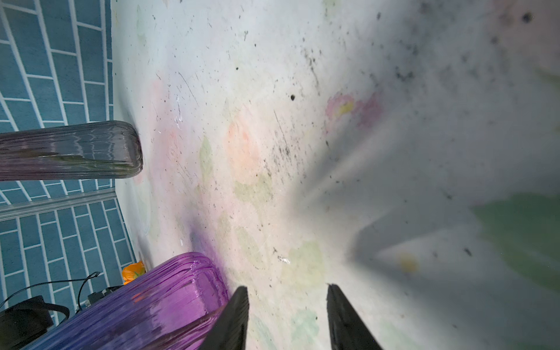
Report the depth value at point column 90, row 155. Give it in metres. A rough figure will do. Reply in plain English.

Approximately 0.35 metres.

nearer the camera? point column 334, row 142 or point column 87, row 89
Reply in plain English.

The nearer one is point column 334, row 142.

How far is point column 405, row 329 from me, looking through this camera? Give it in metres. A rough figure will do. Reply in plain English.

Point column 405, row 329 sits about 0.09 metres away.

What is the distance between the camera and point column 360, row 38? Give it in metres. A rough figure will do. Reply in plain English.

Looks like 0.09 metres.

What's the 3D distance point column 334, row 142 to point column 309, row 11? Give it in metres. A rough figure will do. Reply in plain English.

0.06 metres or so.

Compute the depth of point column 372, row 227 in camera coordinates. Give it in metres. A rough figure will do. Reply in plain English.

Maybe 0.10 metres.

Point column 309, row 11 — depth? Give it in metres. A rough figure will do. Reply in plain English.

Its depth is about 0.10 metres.

